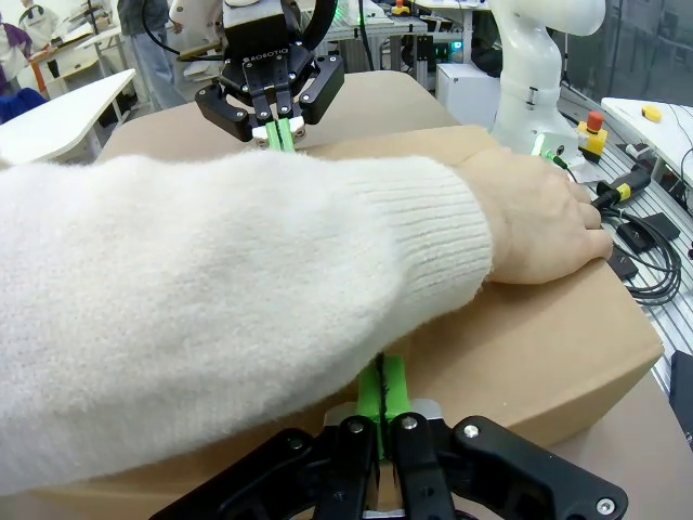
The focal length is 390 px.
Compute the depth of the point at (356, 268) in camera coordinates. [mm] The point at (356, 268) sits 106 mm from the camera.
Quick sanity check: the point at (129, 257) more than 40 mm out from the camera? yep
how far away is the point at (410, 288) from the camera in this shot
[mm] From the viewpoint of this photo, the point at (410, 288) is 116 mm away.
